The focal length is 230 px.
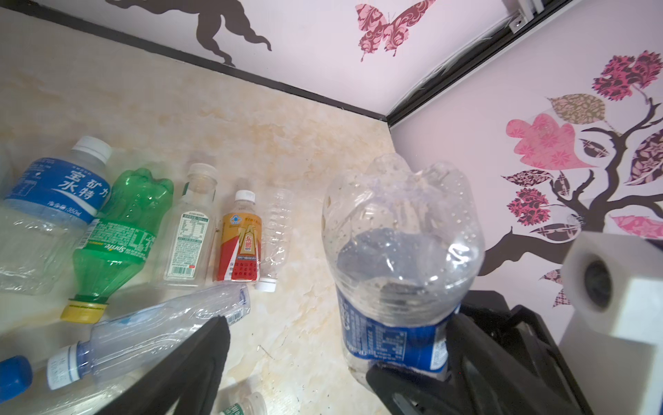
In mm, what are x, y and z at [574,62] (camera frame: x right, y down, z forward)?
(524, -275, 504)

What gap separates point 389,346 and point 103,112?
0.445 m

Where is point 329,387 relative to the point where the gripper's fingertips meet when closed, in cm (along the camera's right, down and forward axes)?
(-0.9, 26.0, 31.1)

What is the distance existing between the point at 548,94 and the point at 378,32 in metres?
0.418

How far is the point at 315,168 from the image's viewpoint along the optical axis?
0.534m

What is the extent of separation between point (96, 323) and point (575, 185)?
83.7cm

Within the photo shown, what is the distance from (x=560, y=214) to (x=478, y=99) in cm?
33.7

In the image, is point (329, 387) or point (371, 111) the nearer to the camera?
point (329, 387)

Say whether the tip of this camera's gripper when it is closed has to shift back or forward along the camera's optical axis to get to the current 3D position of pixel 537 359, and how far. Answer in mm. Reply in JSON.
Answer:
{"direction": "forward", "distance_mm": 28}

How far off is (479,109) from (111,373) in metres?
0.862

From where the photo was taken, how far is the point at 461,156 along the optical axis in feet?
2.252

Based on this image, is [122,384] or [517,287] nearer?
[122,384]

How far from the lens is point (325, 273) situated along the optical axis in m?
0.468

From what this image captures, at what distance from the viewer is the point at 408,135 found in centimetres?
81.5

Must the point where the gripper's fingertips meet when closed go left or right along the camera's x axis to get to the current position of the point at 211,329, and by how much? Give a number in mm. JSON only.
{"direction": "left", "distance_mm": 44}

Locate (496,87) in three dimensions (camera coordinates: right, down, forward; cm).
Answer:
(42.9, -27.2, 61.6)

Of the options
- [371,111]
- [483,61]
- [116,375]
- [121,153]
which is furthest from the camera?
[371,111]

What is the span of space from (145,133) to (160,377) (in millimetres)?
393

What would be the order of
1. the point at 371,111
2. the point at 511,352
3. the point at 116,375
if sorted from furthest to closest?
the point at 371,111, the point at 116,375, the point at 511,352

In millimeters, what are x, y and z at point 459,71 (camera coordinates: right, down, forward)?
(361, -340, 671)

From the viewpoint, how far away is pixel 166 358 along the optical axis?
0.224 feet

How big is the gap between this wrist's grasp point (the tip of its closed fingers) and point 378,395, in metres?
0.059

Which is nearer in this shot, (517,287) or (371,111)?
(517,287)

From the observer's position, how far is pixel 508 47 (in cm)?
58.6

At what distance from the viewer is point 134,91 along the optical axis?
1.157ft

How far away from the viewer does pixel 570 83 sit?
510 mm

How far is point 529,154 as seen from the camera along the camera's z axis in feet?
1.861
